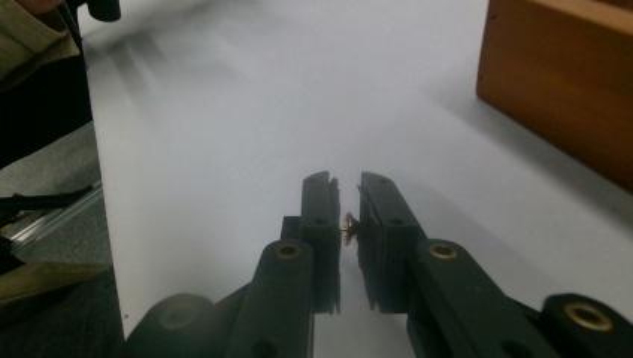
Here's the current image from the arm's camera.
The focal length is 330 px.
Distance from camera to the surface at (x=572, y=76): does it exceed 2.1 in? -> yes
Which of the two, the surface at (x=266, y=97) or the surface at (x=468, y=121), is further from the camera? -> surface at (x=266, y=97)
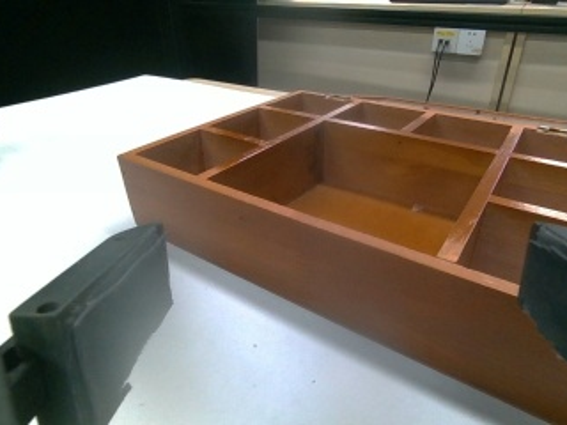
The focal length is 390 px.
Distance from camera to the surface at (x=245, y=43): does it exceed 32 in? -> yes
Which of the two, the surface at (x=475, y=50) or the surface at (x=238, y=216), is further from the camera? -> surface at (x=475, y=50)
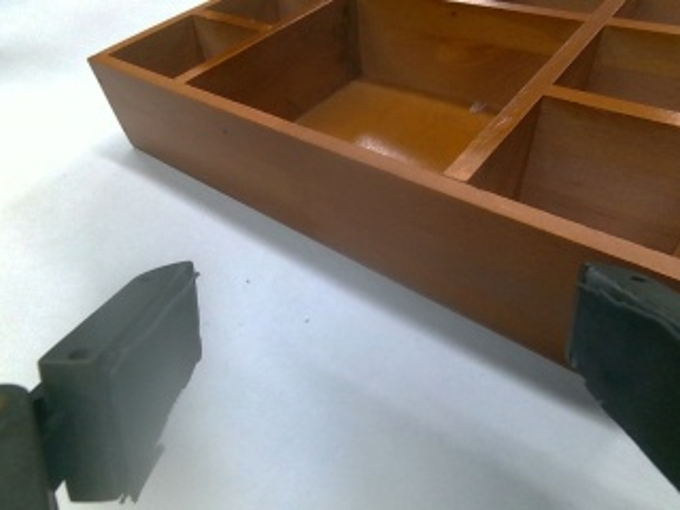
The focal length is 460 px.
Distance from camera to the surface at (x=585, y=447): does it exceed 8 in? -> no
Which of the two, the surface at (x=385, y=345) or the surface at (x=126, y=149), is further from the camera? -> surface at (x=126, y=149)
